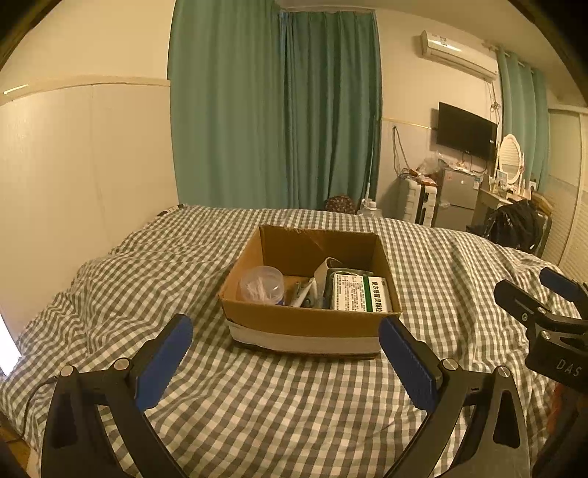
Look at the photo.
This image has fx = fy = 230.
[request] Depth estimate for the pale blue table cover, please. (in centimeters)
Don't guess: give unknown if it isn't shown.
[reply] unknown
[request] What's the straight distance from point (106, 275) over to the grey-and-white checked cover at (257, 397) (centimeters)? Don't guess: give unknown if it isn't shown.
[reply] 36.0 cm
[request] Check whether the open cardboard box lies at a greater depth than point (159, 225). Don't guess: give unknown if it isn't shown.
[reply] No
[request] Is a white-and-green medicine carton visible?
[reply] Yes
